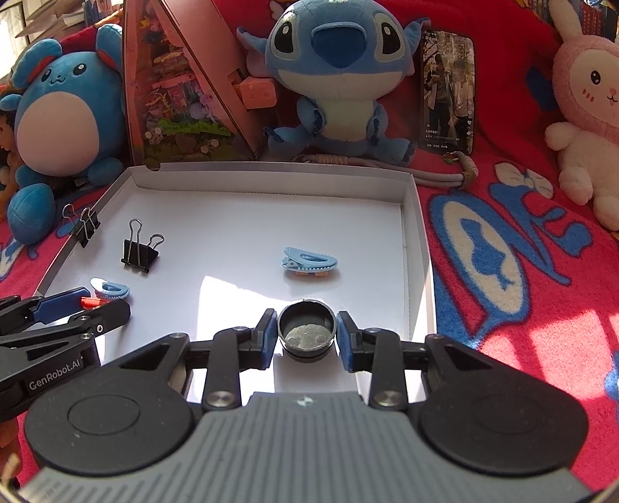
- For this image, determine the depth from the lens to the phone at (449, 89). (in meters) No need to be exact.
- 0.28 meters
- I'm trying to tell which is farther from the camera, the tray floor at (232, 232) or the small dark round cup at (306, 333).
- The tray floor
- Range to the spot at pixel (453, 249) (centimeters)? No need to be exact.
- 21 centimeters
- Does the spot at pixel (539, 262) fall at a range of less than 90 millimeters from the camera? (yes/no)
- No
